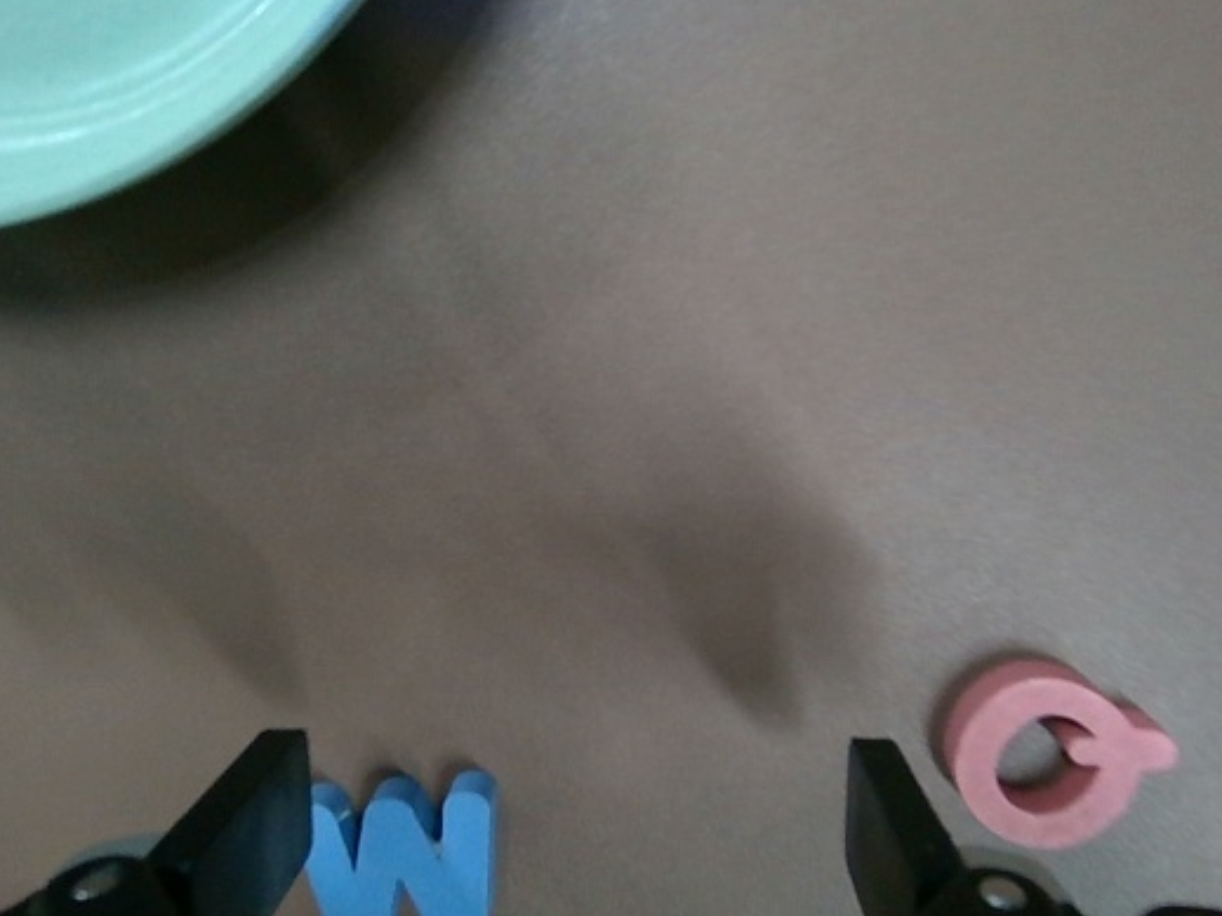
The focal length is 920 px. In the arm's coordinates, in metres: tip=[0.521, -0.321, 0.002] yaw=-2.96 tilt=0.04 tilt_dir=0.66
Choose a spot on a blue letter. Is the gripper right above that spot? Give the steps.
Blue letter: pixel (446, 863)
Going straight down, the gripper lands at: (586, 757)
Offset right in the image ≈ -0.027 m
Offset up in the image ≈ -0.018 m
Image right, in the arm's axes = (cos(yaw), sin(yaw)) = (cos(-2.96), sin(-2.96)) = (-0.984, -0.181)
Image up, in the arm's axes = (-sin(yaw), cos(yaw)) = (0.181, -0.984)
Move = offset right × image right + offset up × image up = -0.027 × (-0.984, -0.181) + (-0.018) × (0.181, -0.984) = (0.023, 0.023) m
Goal = tip + move = (0.521, -0.321) + (0.023, 0.023) = (0.544, -0.298) m
Length of the move = √(0.023² + 0.023²) = 0.033 m
Lined up (within 0.02 m)? 0.033 ≥ 0.02, so no
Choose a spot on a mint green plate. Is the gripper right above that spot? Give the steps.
Mint green plate: pixel (83, 15)
Going straight down, the gripper lands at: (586, 757)
Offset right in the image ≈ -0.080 m
Offset up in the image ≈ 0.136 m
Image right, in the arm's axes = (cos(yaw), sin(yaw)) = (cos(-2.96), sin(-2.96)) = (-0.984, -0.181)
Image up, in the arm's axes = (-sin(yaw), cos(yaw)) = (0.181, -0.984)
Move = offset right × image right + offset up × image up = -0.080 × (-0.984, -0.181) + 0.136 × (0.181, -0.984) = (0.103, -0.119) m
Goal = tip + move = (0.521, -0.321) + (0.103, -0.119) = (0.624, -0.440) m
Length of the move = √(0.103² + (-0.119)²) = 0.157 m
Lined up (within 0.02 m)? 0.157 ≥ 0.02, so no
